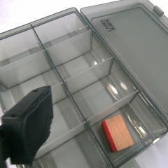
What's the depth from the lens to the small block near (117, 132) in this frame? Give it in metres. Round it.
0.16 m.
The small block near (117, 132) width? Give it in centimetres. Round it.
3 cm.
